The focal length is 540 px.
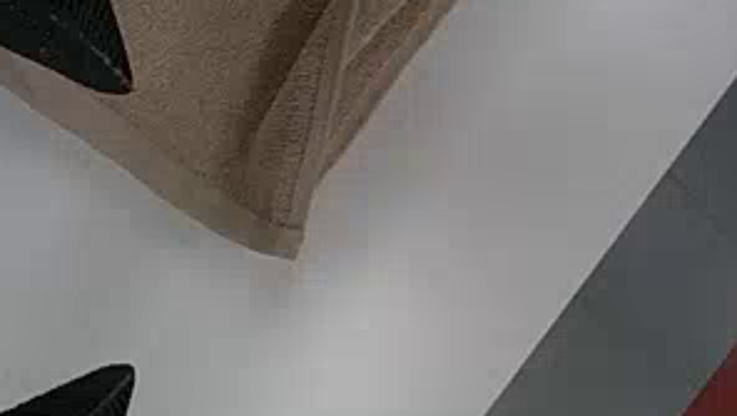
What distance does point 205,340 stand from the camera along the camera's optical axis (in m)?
0.277

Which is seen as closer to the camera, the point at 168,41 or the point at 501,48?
the point at 168,41

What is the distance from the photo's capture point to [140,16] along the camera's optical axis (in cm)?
21.9

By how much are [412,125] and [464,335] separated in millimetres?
133

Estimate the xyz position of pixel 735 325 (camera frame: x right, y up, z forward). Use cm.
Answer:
(112.1, -35.9, 167.5)

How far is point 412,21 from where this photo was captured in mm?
260

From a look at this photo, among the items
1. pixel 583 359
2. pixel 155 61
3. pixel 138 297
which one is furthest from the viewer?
pixel 583 359

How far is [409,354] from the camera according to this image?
0.321 m

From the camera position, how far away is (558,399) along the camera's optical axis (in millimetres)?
1500

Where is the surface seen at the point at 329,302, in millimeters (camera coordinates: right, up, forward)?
(-22, -52, 295)

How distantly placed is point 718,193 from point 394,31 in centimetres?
156.4

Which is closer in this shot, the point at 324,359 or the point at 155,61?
the point at 155,61

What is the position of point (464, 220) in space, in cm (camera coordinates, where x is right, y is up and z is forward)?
(5.4, -0.7, 31.0)

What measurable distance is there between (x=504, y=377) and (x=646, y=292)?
1.347 metres

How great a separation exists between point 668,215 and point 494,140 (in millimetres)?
1373

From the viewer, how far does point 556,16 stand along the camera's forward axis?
298 mm

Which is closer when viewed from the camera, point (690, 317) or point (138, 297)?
point (138, 297)

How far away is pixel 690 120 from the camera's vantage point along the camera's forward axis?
34.5 cm

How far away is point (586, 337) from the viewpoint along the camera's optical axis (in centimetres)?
147.4

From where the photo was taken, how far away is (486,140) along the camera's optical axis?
0.992ft

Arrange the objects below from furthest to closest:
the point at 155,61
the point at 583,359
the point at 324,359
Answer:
the point at 583,359 → the point at 324,359 → the point at 155,61

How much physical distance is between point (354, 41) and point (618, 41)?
165 millimetres

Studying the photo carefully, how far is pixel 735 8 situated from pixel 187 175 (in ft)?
1.089
